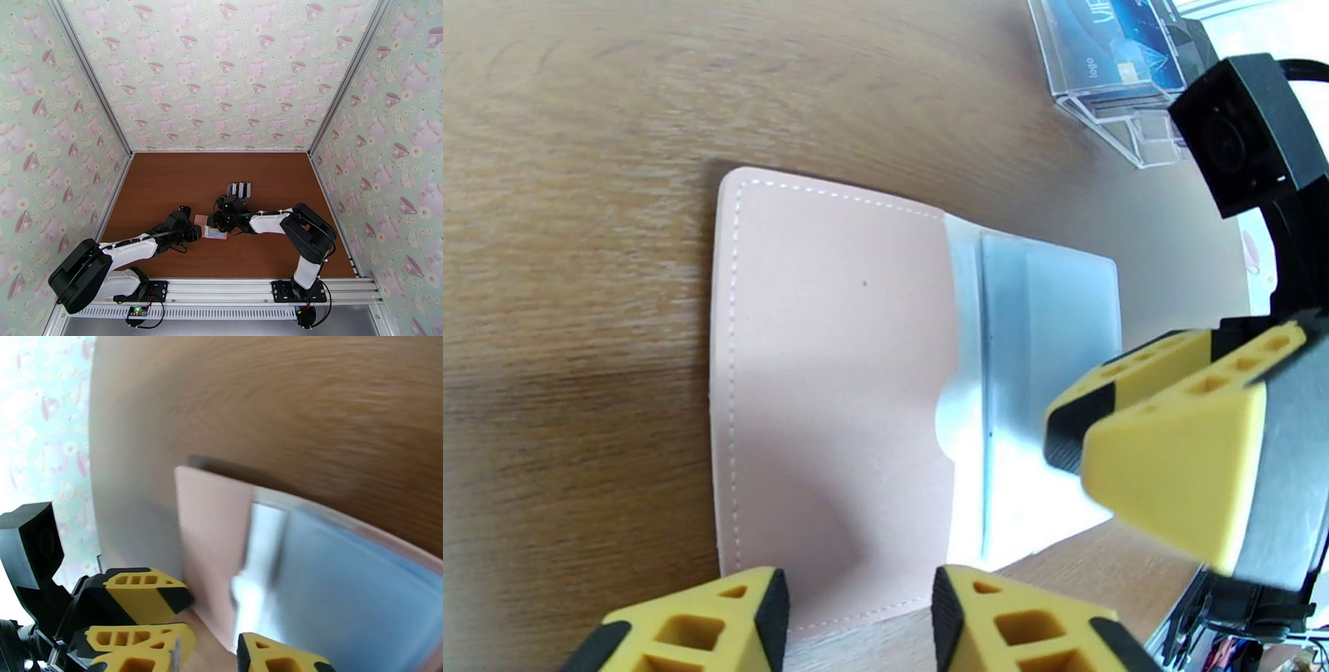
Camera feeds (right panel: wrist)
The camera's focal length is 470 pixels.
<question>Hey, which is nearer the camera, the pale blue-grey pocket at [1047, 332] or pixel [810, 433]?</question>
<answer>The closer one is pixel [810, 433].</answer>
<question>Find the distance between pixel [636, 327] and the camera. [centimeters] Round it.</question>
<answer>Estimated at 8 centimeters.</answer>
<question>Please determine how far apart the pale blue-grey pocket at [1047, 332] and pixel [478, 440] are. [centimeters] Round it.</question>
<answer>Just about 15 centimeters.</answer>
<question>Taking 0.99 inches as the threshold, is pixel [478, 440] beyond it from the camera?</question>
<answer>Yes.</answer>
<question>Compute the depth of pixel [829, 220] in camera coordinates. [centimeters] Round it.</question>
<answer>Close to 10 centimeters.</answer>
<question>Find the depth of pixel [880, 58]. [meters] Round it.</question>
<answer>Depth: 0.11 meters.</answer>
